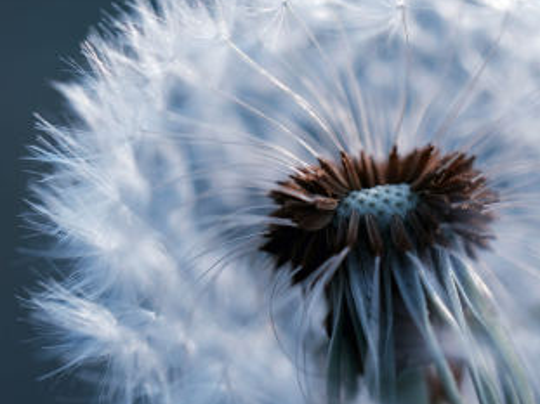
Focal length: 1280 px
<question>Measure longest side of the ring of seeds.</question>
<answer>14 millimeters</answer>
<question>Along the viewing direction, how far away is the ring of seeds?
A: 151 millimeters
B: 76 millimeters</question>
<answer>B</answer>
